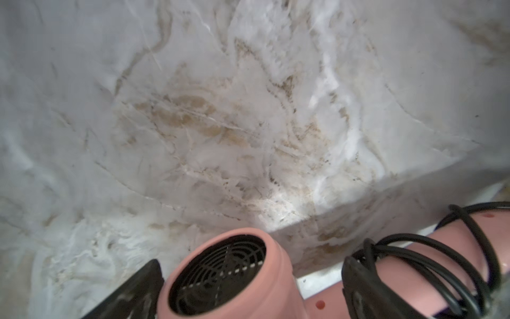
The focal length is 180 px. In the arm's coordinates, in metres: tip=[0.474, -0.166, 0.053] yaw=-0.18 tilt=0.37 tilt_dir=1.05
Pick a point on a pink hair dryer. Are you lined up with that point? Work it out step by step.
Pink hair dryer: at (455, 253)
Going straight down, the gripper lands at: (245, 233)
Error right in the image ≈ 0.126 m
Error up in the image ≈ -0.001 m
Image right, in the arm's axes = (cos(yaw), sin(yaw)) = (cos(-0.18), sin(-0.18)) = (0.984, -0.179)
Image up, in the arm's axes = (-sin(yaw), cos(yaw)) = (0.179, 0.984)
Move = error right × image right + error up × image up = 0.126 × (0.984, -0.179) + (-0.001) × (0.179, 0.984) = (0.124, -0.024) m
New position = tip + move = (0.474, -0.166) + (0.124, -0.024) = (0.598, -0.190) m
Length of the move = √(0.124² + (-0.024)²) = 0.126 m
Lined up (within 0.02 m)? 0.126 ≥ 0.02, so no
